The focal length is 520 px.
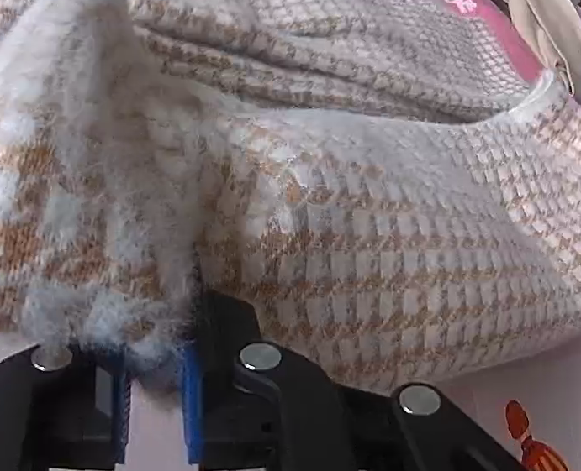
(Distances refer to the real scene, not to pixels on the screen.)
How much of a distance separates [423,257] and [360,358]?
0.120ft

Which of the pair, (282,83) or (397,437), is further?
(282,83)

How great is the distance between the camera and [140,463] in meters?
0.150

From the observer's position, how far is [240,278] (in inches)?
4.91

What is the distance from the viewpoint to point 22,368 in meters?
0.074

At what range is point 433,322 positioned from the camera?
0.530 ft

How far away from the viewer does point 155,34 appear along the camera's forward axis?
0.236 m

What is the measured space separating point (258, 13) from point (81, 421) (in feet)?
0.879

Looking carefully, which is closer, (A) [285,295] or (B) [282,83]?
(A) [285,295]

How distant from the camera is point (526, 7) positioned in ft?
2.081

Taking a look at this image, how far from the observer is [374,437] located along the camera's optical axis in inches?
3.13

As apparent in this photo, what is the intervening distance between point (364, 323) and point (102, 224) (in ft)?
0.278

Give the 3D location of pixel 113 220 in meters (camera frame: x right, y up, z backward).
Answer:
(-0.032, 0.002, -0.091)

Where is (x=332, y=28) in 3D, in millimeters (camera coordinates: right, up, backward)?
(30, 125, -302)

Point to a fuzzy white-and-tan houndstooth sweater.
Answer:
[363, 185]

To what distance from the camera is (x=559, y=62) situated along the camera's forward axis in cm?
58.9

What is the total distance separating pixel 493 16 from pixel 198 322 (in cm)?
64.3

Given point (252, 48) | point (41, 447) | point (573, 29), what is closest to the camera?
point (41, 447)
